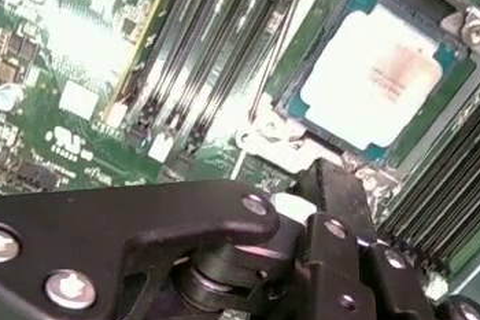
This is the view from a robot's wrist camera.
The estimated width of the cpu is 4.3 cm.
